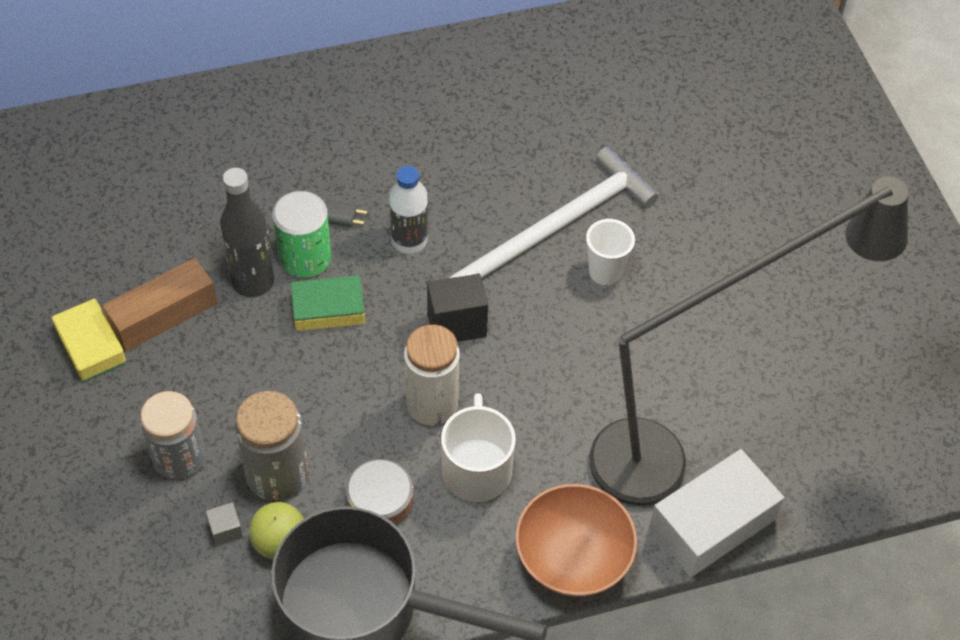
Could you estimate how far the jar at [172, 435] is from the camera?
1.91 m
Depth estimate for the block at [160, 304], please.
2.09 m
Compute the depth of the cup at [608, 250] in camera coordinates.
2.19 m
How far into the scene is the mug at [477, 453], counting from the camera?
2.03 m
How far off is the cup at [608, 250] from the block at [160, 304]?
0.63 m
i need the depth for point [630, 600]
1.94 m
